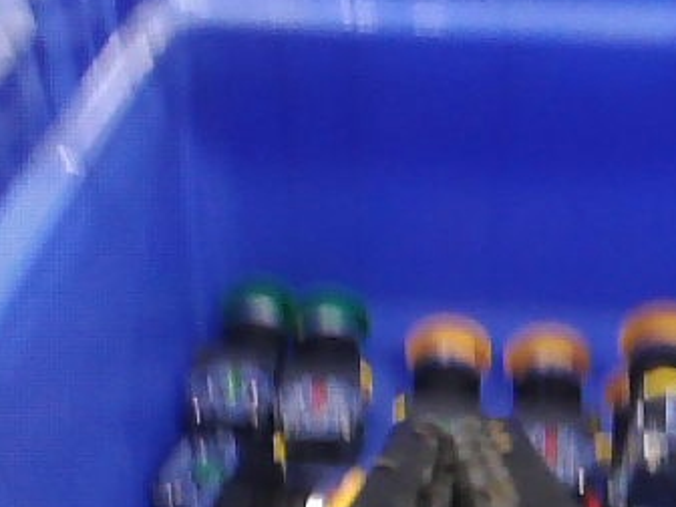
I want to know how far point column 401, row 61 is from the camera. [cm] -> 39.3
I want to know how far point column 107, row 326 is from the camera. [cm] -> 33.3
I want to know how far point column 216, row 493 is from the camera. [cm] -> 36.6
I want to know how far point column 145, row 264 is from the camera. [cm] -> 36.9
I want to know how far point column 431, row 373 is from the camera. [cm] -> 41.0
I want to know how far point column 1, row 451 is from the camera. [cm] -> 26.1
Depth of point column 518, row 363 from the viewer (cm)? -> 41.5
In the actual world, point column 1, row 451 is how far from point column 145, row 264 (cm)? -> 11.8
